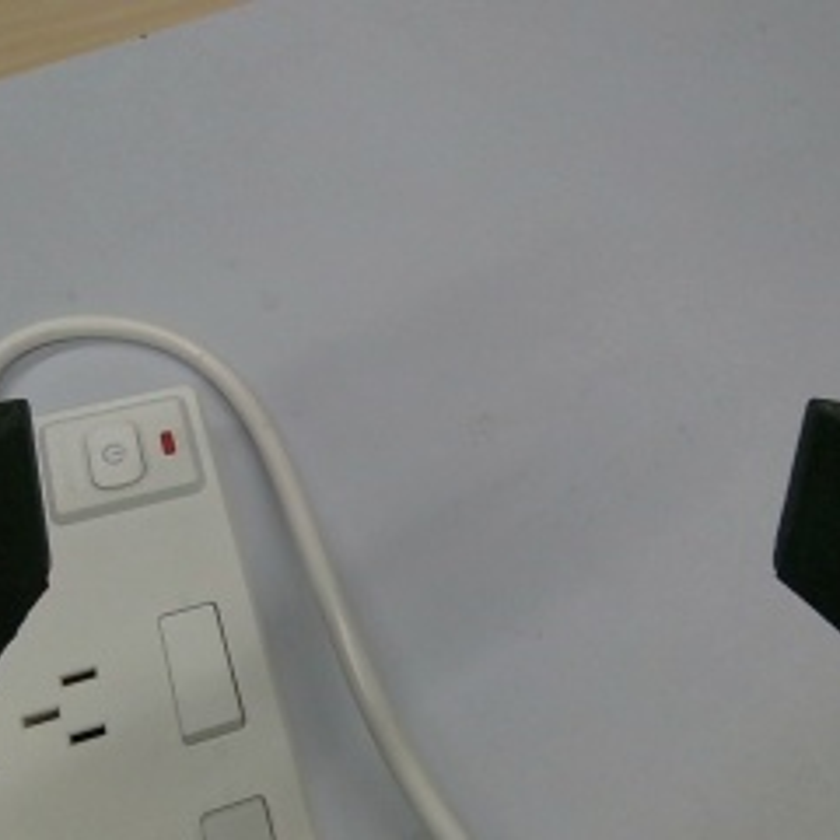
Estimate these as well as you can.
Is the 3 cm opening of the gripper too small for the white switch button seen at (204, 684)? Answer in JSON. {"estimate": false}
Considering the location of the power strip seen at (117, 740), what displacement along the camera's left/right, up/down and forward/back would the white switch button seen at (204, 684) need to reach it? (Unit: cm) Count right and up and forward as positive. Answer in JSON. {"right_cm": -1.8, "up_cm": -1.0, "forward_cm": -0.6}
